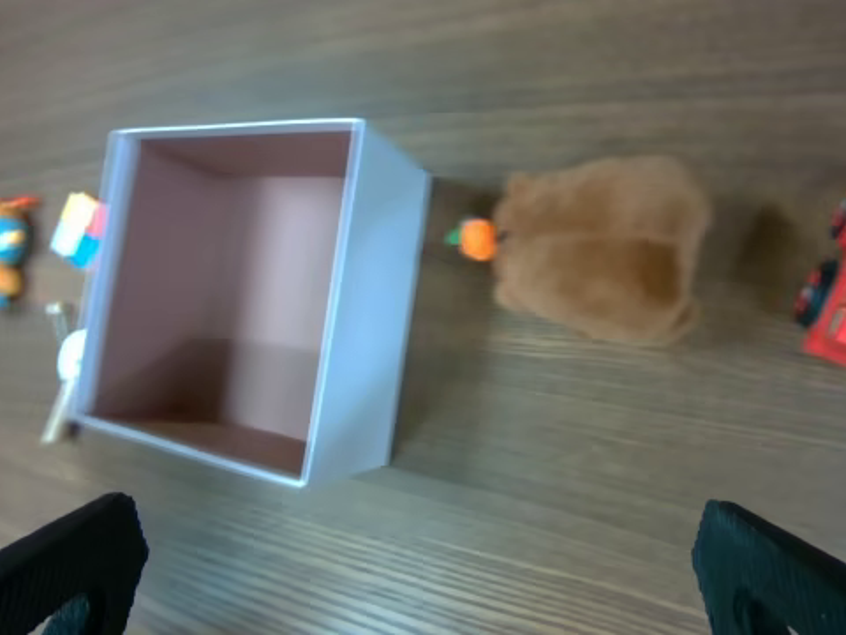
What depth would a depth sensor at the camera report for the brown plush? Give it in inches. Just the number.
10
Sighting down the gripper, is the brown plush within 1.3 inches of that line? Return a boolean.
false
